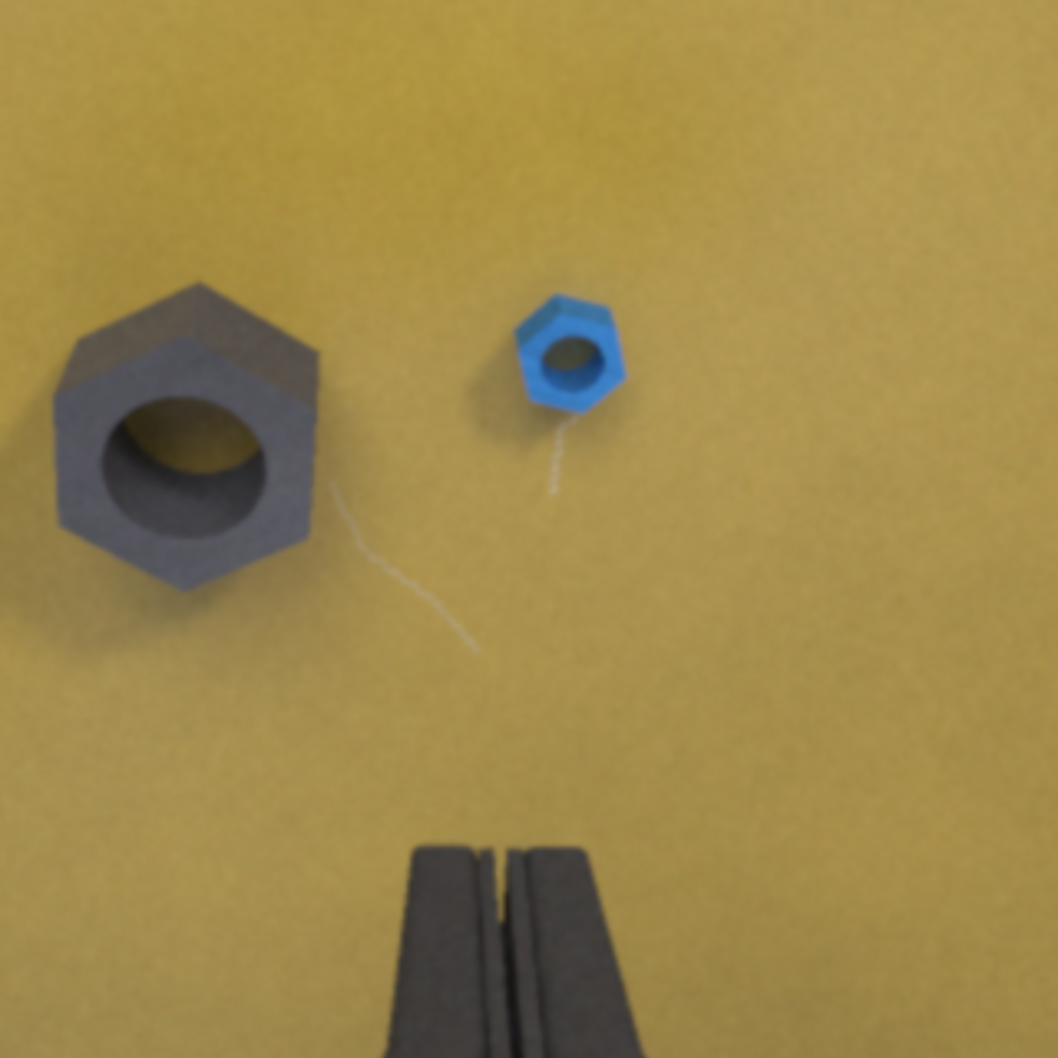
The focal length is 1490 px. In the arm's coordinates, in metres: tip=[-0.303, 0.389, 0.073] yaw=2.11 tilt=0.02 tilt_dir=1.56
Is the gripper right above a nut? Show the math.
Nut: pixel (583, 378)
Going straight down, the gripper lands at: (453, 476)
Error right in the picture ≈ 0.017 m
Error up in the picture ≈ 0.018 m
Picture right, in the arm's axes = (cos(yaw), sin(yaw)) = (cos(2.11), sin(2.11)) = (-0.513, 0.858)
Picture up, in the arm's axes = (-sin(yaw), cos(yaw)) = (-0.858, -0.513)
Move = error right * picture right + error up * picture up = 0.017 * (-0.513, 0.858) + 0.018 * (-0.858, -0.513) = (-0.024, 0.005) m
New position = tip + move = (-0.303, 0.389) + (-0.024, 0.005) = (-0.327, 0.394) m
Distance to move = sqrt((-0.024)^2 + 0.005^2) = 0.025 m
Lined up (within 0.02 m)? 0.025 >= 0.02, so no
